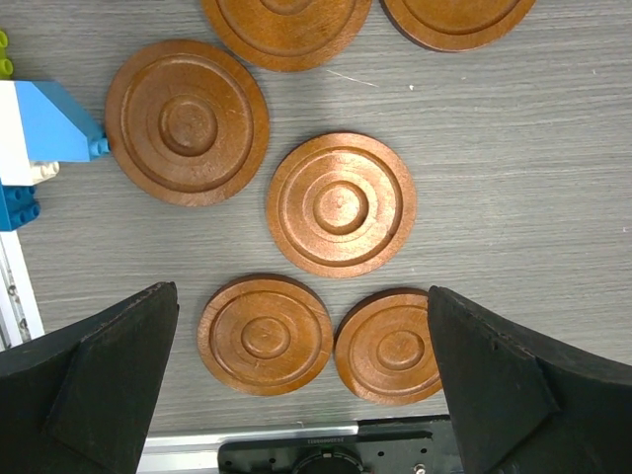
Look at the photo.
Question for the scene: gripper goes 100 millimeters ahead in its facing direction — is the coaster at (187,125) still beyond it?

yes

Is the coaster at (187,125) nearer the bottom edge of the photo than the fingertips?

no

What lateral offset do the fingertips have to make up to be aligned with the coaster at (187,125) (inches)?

left: 3.1 inches

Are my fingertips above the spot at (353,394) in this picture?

yes

